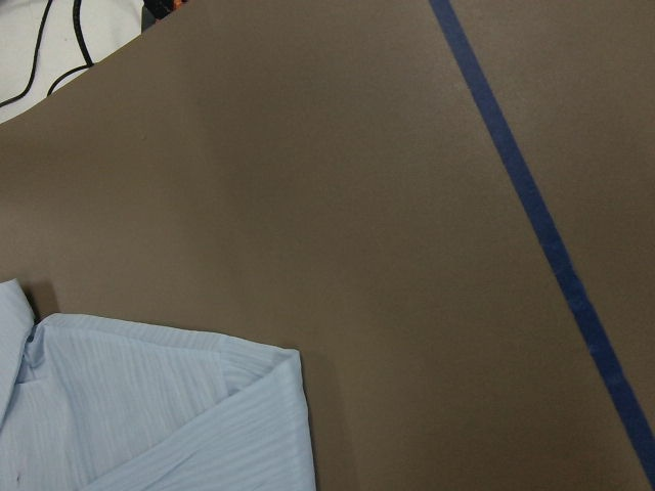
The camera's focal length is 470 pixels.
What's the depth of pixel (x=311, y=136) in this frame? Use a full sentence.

In this image, the depth of pixel (x=311, y=136) is roughly 29.5 centimeters.

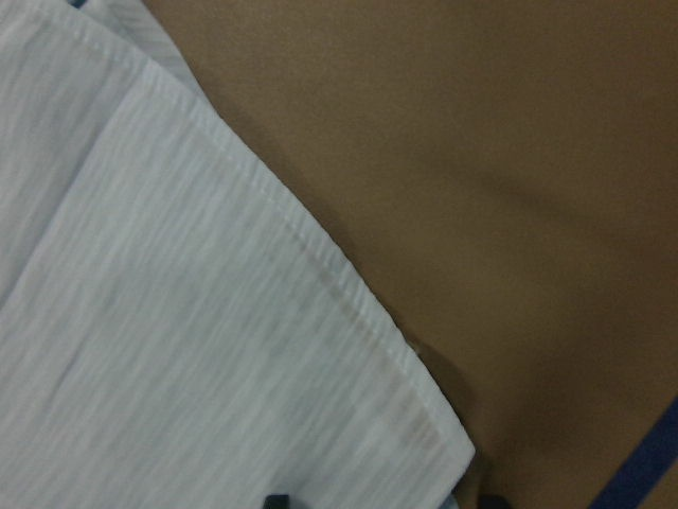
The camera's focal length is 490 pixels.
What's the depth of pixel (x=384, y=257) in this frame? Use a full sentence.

In this image, the depth of pixel (x=384, y=257) is roughly 15.0 centimeters.

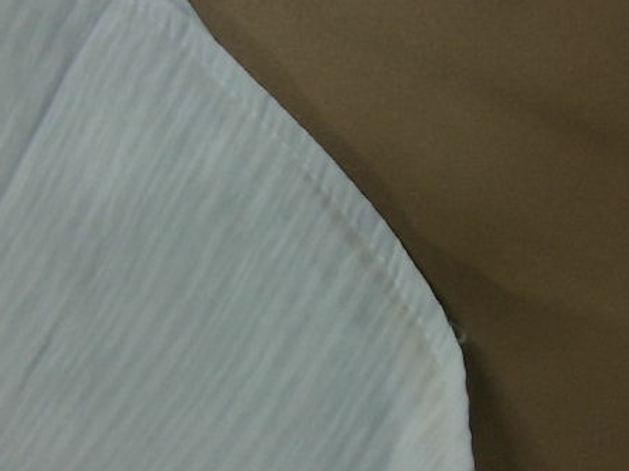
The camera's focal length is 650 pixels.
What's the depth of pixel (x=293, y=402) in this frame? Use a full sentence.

In this image, the depth of pixel (x=293, y=402) is roughly 17.1 centimeters.

